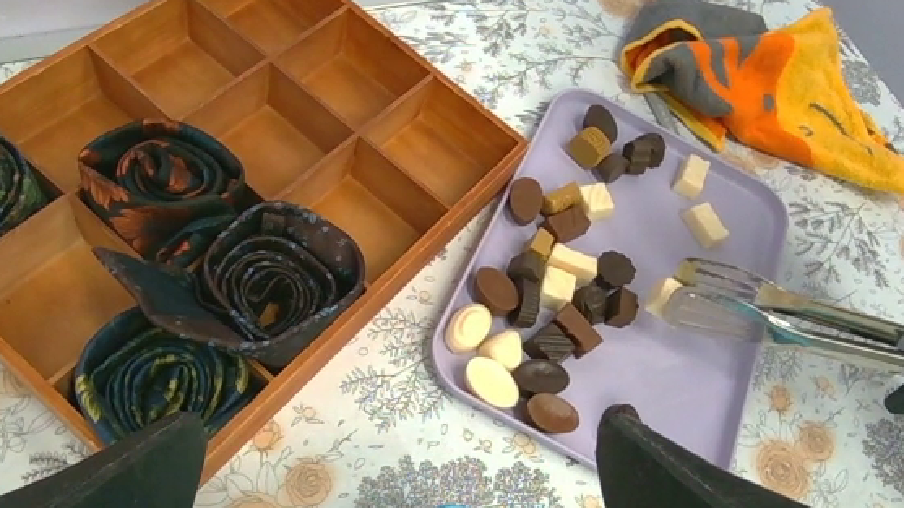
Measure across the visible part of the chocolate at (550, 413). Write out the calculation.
True size ≈ 3.7 cm
Endpoints: (524, 408), (579, 419)
Size in the image = √((579 - 524)² + (419 - 408)²) = 56 px
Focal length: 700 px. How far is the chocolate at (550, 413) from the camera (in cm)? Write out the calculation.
Distance = focal length · true size / size in the image = 700 · 3.7 / 56 = 46.2 cm
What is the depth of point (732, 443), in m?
0.48
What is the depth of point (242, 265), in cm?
41.7
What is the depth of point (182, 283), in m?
0.38
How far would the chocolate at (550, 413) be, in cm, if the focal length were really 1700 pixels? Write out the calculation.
Distance = focal length · true size / size in the image = 1700 · 3.7 / 56 = 112.3 cm
